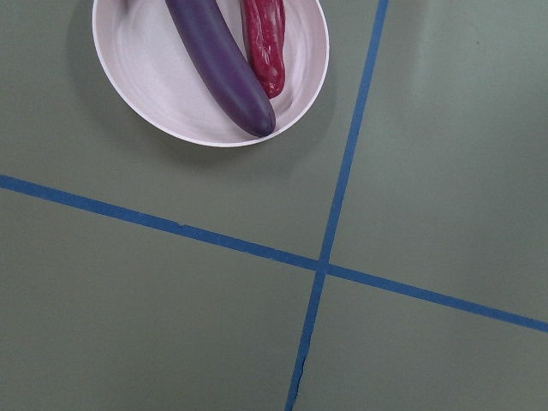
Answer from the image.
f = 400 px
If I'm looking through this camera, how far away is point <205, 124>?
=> The camera is separated from point <205, 124> by 346 mm.
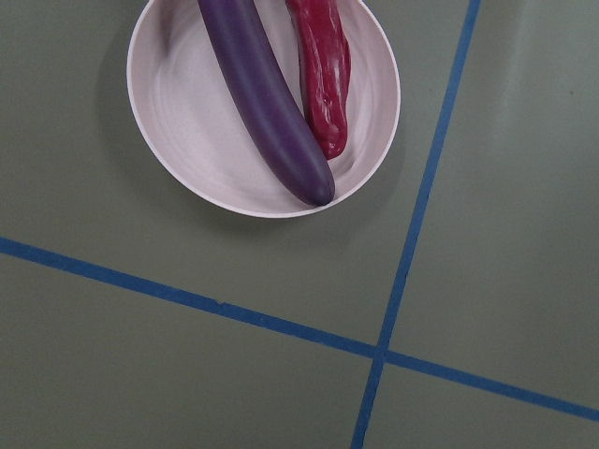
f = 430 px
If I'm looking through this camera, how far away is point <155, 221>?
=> The camera is separated from point <155, 221> by 316 mm.
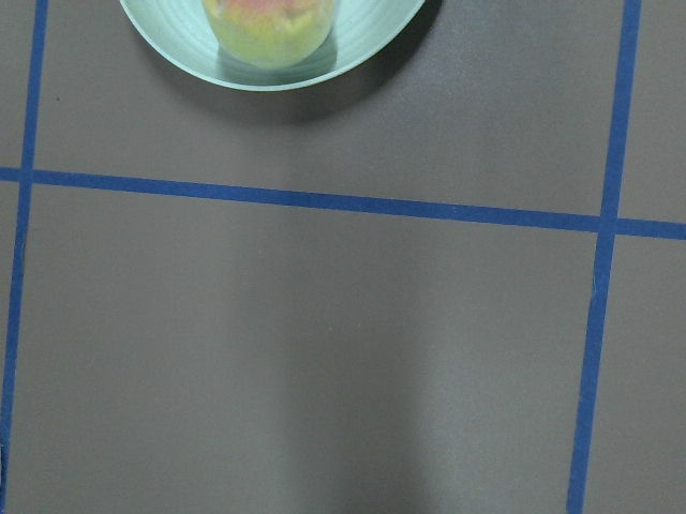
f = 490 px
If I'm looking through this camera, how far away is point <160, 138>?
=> The camera is separated from point <160, 138> by 351 mm.
